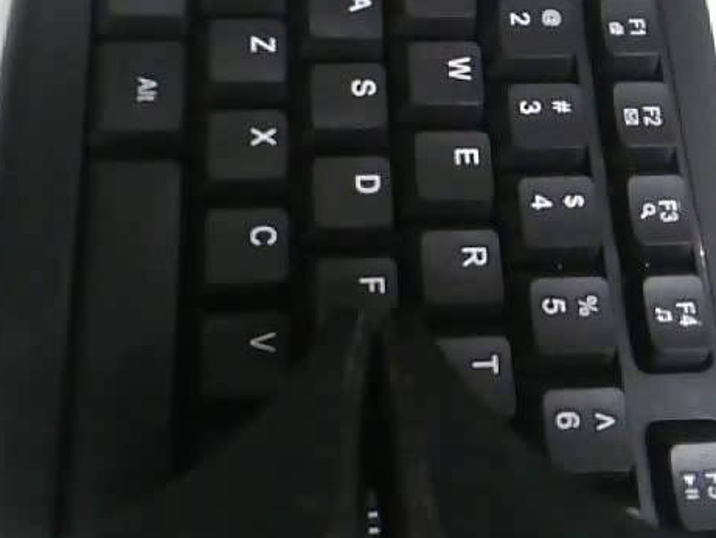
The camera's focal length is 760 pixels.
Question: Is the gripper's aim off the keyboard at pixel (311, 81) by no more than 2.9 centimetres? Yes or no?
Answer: No.

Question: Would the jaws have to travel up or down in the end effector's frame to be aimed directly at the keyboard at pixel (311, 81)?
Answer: Up.

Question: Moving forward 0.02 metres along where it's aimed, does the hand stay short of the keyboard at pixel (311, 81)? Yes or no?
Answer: Yes.

